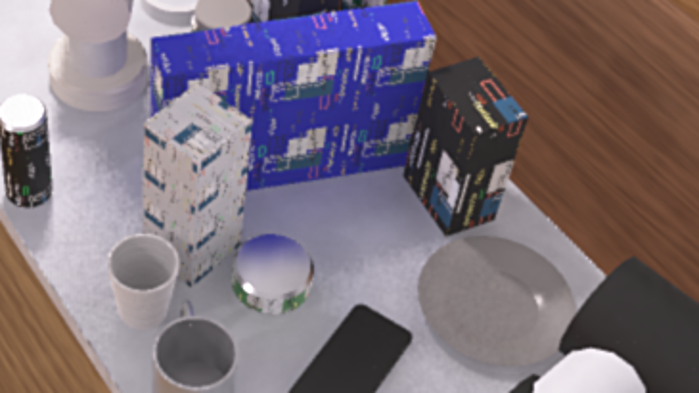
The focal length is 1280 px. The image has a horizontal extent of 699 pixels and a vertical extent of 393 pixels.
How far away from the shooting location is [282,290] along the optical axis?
1.320m

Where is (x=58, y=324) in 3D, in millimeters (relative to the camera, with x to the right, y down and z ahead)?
(-508, 227, 2218)

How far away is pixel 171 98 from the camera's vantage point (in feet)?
4.216

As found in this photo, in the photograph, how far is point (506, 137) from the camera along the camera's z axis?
1338 millimetres

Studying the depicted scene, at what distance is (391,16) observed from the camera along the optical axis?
1.349m

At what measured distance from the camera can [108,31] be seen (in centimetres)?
139.8

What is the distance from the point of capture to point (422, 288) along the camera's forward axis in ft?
4.497

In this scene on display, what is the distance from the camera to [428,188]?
1.437 m

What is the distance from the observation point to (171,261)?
1.286 metres

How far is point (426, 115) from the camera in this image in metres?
1.387
